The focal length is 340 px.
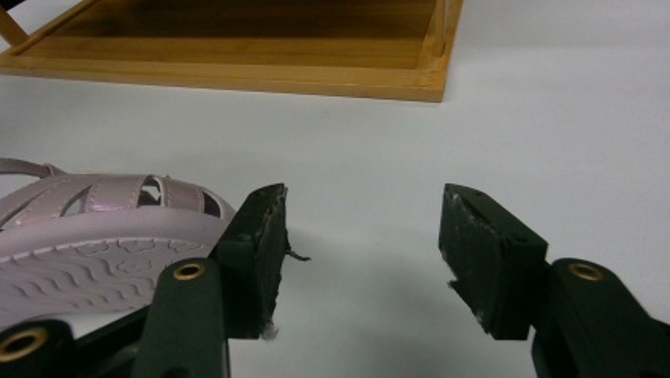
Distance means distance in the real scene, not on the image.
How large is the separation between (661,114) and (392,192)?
0.145m

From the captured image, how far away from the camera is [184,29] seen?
0.330m

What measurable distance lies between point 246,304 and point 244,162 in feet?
0.487

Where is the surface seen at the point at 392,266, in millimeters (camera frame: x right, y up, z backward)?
(25, -34, -152)

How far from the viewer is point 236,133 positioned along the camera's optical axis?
0.746 feet

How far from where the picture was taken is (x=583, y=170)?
16.5 centimetres

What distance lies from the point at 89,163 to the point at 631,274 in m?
0.308

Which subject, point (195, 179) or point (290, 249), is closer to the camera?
point (290, 249)

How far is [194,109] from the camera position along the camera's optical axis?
0.253 meters

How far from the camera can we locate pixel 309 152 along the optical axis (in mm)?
204

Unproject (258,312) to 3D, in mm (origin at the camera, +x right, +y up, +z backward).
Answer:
(-16, -26, -71)

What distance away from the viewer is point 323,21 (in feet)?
0.950

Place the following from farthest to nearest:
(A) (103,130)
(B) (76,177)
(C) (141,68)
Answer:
(C) (141,68)
(A) (103,130)
(B) (76,177)

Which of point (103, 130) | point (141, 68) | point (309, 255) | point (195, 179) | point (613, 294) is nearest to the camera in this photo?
point (613, 294)

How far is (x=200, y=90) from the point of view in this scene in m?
0.267

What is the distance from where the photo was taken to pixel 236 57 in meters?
0.278

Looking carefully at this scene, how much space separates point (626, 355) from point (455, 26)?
0.245 m

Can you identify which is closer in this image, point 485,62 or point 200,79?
point 485,62

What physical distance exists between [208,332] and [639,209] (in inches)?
7.08

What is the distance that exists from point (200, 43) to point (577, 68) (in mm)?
291

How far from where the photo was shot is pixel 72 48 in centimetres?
35.0

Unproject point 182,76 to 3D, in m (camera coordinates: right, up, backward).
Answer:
(-0.120, 0.089, -0.270)
